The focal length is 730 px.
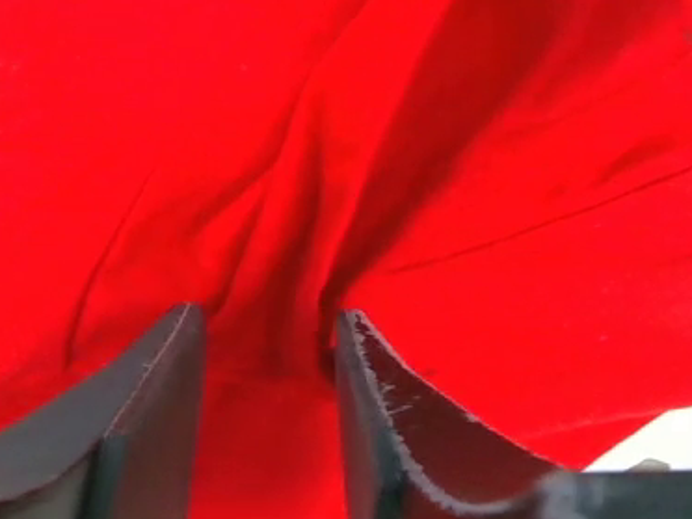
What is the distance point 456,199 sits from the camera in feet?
0.595

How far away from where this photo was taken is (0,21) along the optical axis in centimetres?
14.7

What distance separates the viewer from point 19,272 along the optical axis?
6.06 inches

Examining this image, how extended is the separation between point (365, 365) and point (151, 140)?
0.079 m

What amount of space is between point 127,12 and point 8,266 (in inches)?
2.42

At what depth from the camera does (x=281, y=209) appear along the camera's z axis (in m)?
0.165

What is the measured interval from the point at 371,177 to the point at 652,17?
86mm

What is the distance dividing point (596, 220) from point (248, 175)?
93 millimetres

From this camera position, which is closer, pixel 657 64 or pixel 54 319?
pixel 54 319

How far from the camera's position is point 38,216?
154mm

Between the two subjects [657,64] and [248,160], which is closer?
[248,160]

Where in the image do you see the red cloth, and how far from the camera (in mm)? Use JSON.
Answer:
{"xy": [73, 30], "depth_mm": 151}

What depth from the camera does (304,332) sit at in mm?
171

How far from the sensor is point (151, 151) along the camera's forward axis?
0.520 ft

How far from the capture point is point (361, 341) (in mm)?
123

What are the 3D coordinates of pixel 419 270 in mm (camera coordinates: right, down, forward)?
(18, 3, 182)

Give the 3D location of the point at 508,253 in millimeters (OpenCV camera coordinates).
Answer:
(41, -2, 188)
